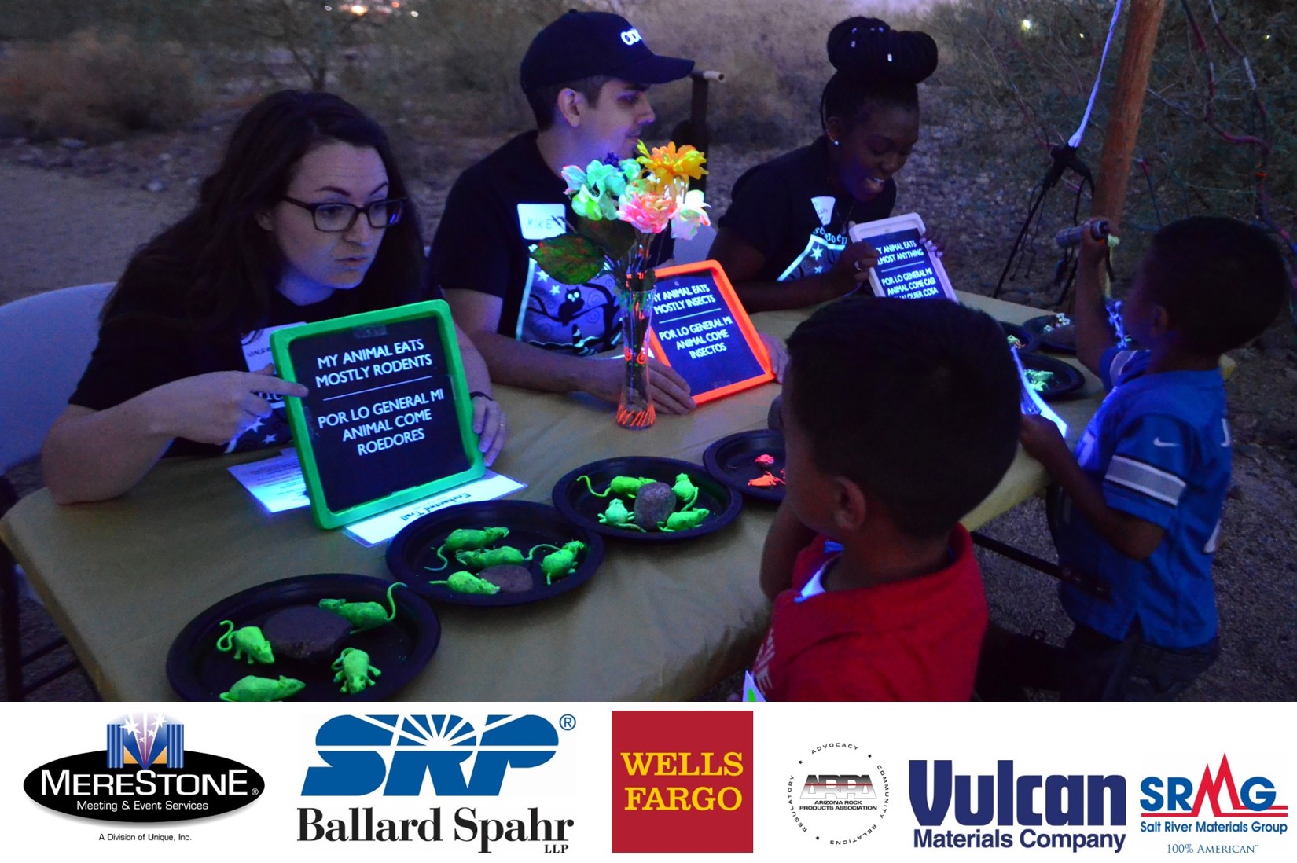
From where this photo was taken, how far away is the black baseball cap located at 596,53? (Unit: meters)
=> around 2.00 metres
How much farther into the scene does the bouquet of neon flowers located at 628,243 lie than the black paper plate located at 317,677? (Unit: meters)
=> around 0.38 metres
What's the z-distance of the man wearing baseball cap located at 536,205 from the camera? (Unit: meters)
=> around 2.05 metres
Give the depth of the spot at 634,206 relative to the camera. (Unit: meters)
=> around 1.55 metres
